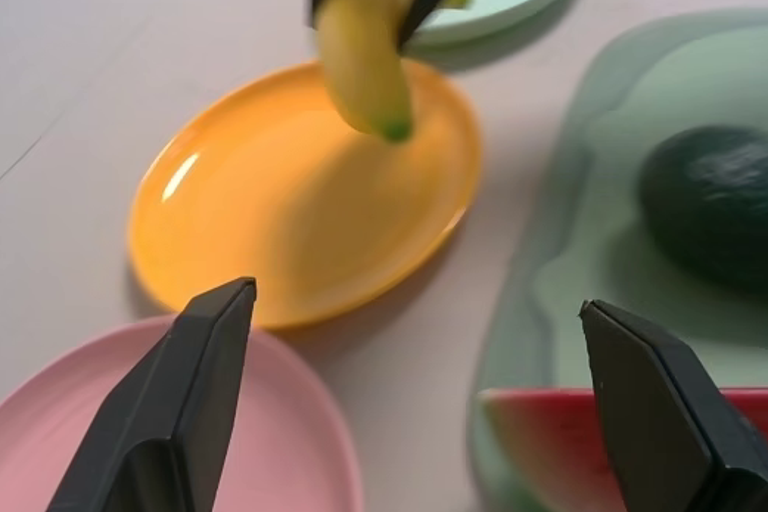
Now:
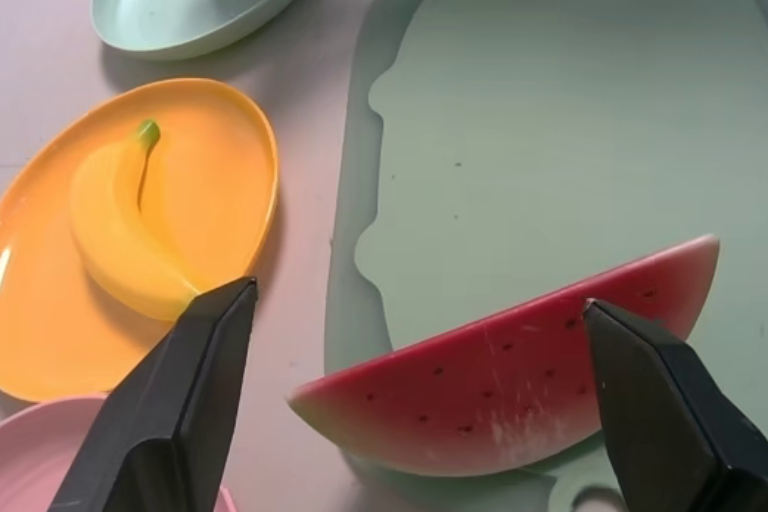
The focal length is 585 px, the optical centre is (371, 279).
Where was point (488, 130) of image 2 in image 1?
hidden
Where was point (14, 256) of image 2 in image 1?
[194, 168]
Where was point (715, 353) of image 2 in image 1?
out of view
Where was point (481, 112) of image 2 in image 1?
hidden
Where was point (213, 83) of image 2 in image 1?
[431, 72]
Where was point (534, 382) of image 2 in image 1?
hidden
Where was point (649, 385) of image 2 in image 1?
on the gripper
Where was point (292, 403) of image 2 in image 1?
[493, 407]
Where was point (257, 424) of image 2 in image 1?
[389, 410]
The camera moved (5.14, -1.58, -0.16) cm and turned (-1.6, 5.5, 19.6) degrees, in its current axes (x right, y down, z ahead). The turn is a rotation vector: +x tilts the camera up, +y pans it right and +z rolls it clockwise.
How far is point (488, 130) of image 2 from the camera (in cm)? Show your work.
Match in image 1: hidden, so can't triangulate
Depth ≈ 28.3 cm
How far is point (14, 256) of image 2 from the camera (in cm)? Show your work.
Match in image 1: (194, 168)
Lens distortion: small
Without the rotation = (194, 168) rotated by (1.6, -5.5, -19.6) degrees = (99, 225)
Parallax in x = 99 - 14 = 85 px
Pixels from centre = 99 - 371 = -272 px
Depth = (focal length · move right - pixels from centre · move ahead) / parallax = (585 · 5.14 - (-272) · (-0.16)) / 85 = (3006.9 - 43.52) / 85 = 2963.38 / 85 = 34.9 cm
